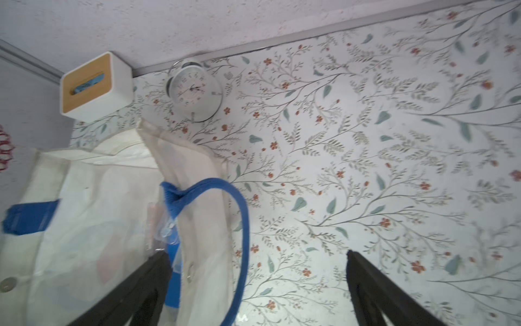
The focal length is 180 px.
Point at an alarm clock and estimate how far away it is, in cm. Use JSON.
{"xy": [194, 93], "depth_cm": 41.9}
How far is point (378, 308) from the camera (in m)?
0.074
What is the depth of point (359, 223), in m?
0.334
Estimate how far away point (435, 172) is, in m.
0.321
